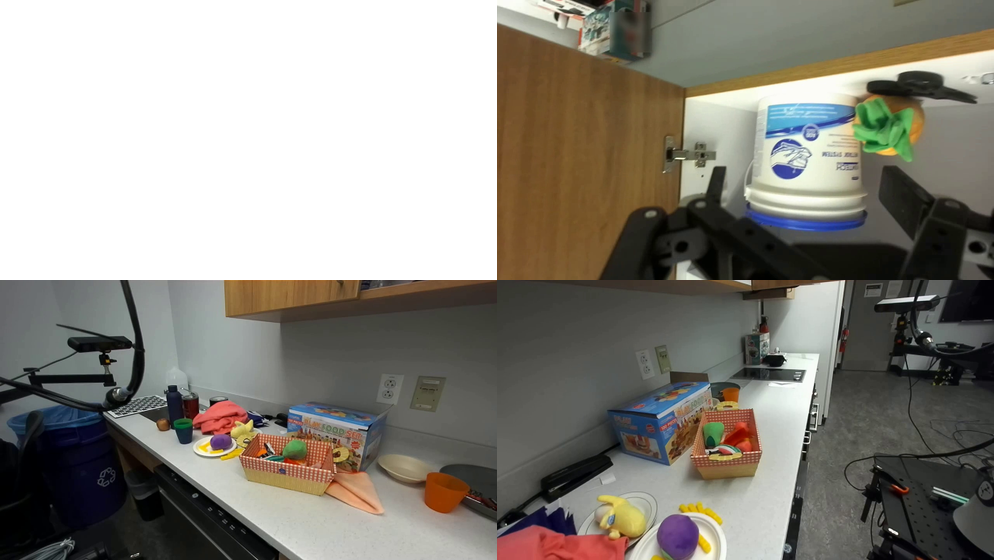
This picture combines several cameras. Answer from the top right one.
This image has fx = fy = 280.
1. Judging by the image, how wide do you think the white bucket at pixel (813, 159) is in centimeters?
16.9 cm
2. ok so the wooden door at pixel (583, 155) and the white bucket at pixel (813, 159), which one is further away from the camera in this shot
the white bucket
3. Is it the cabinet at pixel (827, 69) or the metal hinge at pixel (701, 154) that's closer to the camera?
the cabinet
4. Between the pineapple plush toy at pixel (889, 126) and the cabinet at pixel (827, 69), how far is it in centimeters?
9.1 cm
